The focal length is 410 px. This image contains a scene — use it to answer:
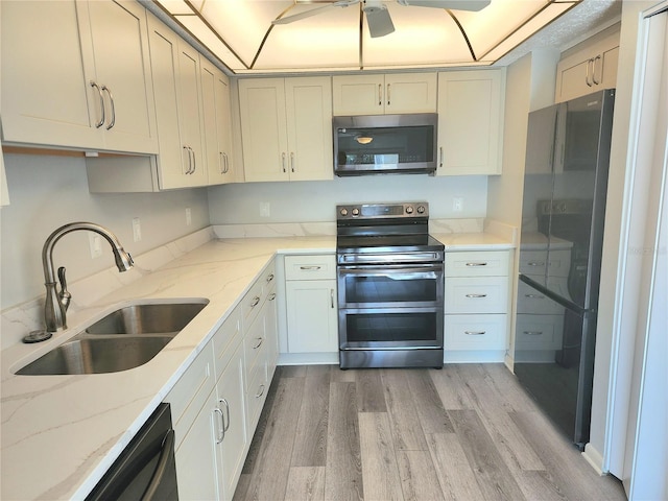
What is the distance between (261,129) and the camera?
307 cm

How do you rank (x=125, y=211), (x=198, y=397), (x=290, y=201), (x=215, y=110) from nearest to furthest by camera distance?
(x=198, y=397) < (x=125, y=211) < (x=215, y=110) < (x=290, y=201)

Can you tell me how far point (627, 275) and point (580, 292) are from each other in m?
0.27

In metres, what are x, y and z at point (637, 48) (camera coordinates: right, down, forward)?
(1.18, -0.79, 1.59)

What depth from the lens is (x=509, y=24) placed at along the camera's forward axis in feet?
7.50

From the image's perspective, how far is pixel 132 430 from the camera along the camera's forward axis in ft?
2.81

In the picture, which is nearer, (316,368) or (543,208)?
(543,208)

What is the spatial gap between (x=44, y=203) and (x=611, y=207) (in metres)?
2.29

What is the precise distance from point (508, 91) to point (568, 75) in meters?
0.51

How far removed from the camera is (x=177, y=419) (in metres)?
1.13

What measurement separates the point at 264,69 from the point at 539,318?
7.96 ft

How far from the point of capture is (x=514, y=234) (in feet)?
9.17

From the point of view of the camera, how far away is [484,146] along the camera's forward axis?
304cm

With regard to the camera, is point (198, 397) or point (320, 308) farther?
point (320, 308)

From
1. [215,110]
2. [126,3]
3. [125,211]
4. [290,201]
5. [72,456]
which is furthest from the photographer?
[290,201]

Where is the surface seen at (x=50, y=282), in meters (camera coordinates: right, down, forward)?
(-0.95, 0.11, 1.37)

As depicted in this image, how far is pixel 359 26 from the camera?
2609 millimetres

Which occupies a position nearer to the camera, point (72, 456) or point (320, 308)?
point (72, 456)

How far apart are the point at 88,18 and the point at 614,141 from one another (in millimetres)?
2028

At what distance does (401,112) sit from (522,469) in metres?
2.35

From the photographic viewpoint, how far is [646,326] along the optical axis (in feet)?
5.34

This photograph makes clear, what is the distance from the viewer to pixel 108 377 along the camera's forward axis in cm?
108

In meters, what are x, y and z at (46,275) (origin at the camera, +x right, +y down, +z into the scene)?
(-0.96, 0.08, 1.36)
